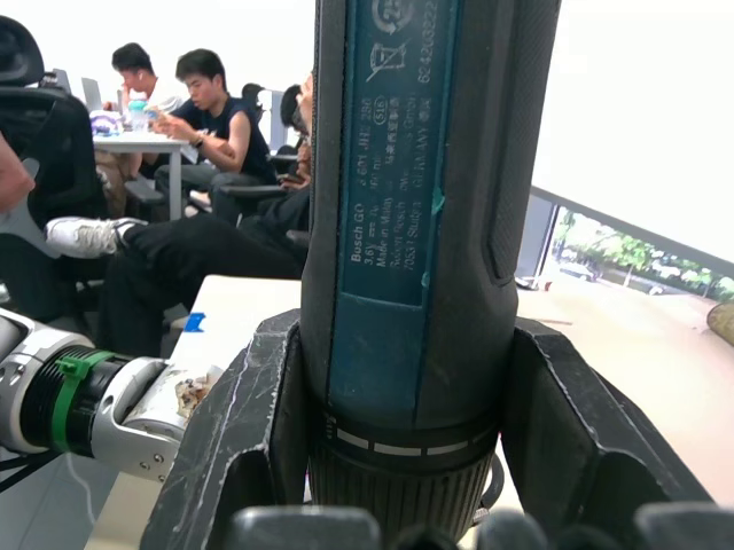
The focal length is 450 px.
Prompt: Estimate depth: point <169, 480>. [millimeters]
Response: 56 millimeters

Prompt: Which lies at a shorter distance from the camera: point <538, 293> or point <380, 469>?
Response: Point <380, 469>

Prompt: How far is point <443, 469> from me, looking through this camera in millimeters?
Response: 75 millimeters

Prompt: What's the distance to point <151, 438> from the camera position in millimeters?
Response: 221 millimeters

